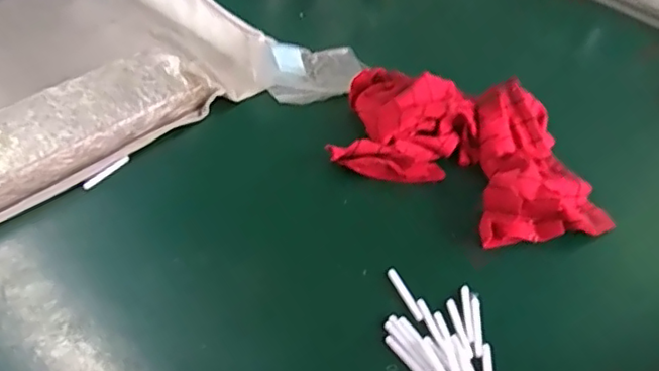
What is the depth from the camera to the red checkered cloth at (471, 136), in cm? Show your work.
Opposite edges: (352, 80), (614, 227)
Actual size parallel to the image plane ~ 33.1 cm
Size in pixels = sqrt((614 - 352)**2 + (227 - 80)**2) = 300 px
Focal length ~ 600 px
Distance from the camera = focal length * actual size / size in pixels = 600 * 33.1 / 300 = 66.2 cm
